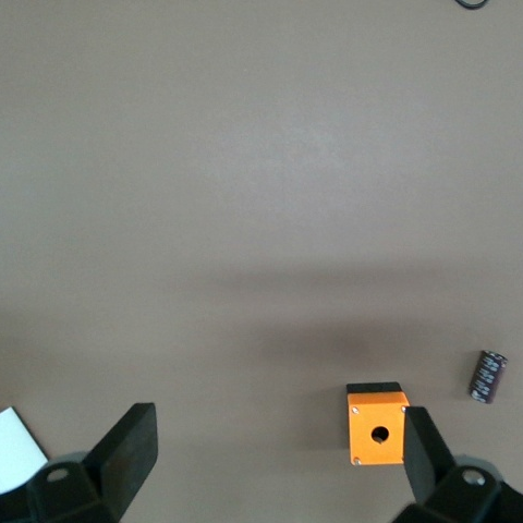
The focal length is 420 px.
The separation between the fingertips and the small dark cylinder measures 18 in.
